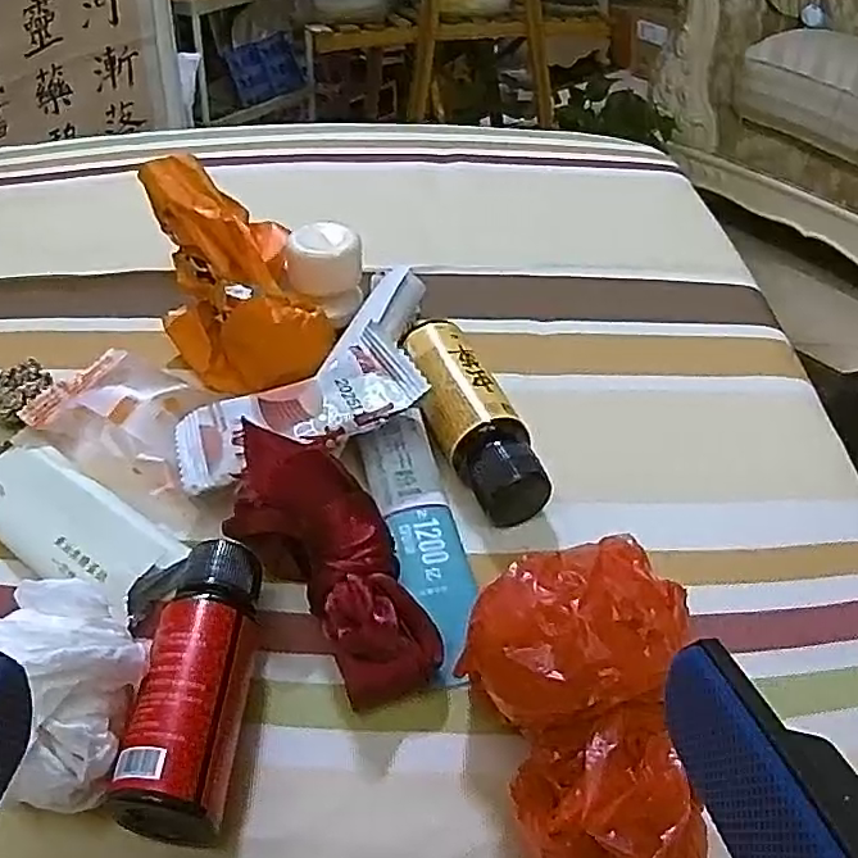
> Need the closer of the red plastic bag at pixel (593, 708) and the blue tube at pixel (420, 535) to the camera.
The red plastic bag.
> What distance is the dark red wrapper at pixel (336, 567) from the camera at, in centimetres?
Roughly 17.9 cm.
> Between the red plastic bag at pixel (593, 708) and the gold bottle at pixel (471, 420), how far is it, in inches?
Roughly 3.9 in.
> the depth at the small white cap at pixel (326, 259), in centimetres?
Roughly 25.1 cm.
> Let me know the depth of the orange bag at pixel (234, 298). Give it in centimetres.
Roughly 23.0 cm.
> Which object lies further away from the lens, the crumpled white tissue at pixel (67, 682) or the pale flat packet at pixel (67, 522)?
The pale flat packet.
